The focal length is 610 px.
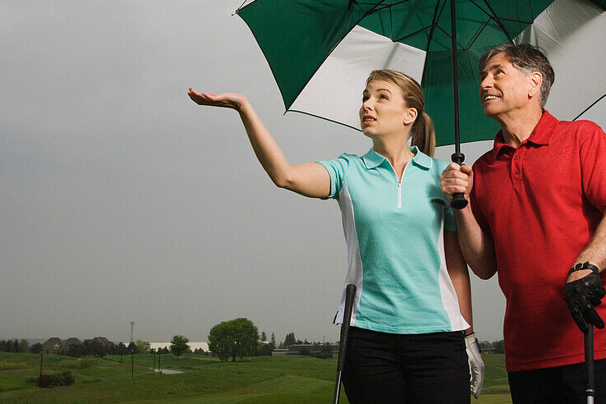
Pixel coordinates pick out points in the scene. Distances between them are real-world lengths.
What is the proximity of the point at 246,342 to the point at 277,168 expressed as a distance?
192 feet

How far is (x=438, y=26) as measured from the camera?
3029 millimetres

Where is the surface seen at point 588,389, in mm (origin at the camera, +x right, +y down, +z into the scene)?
(757, 496, 1656)

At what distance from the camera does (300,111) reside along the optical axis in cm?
286

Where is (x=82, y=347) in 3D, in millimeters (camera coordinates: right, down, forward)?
(-16903, 11142, 47631)

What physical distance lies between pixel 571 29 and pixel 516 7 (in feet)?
0.90

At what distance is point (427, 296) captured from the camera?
1.96 metres

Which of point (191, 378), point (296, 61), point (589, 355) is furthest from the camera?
point (191, 378)

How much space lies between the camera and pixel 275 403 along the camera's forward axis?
570 inches

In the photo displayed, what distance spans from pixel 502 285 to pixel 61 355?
4678cm

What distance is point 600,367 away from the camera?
5.63 feet

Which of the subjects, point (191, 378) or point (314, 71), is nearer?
point (314, 71)

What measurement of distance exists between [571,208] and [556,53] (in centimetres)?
132

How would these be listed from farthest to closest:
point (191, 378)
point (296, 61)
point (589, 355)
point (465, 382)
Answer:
point (191, 378) > point (296, 61) > point (465, 382) > point (589, 355)

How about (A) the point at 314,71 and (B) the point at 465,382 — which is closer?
(B) the point at 465,382

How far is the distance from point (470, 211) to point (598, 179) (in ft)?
1.31

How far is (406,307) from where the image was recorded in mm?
1940

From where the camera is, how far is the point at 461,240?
80.5 inches

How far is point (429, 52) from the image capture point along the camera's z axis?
3.07 m

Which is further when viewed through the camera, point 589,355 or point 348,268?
point 348,268

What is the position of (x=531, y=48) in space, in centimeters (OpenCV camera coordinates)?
(80, -54, 213)

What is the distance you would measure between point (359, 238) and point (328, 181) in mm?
220

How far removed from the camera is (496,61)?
2095 millimetres
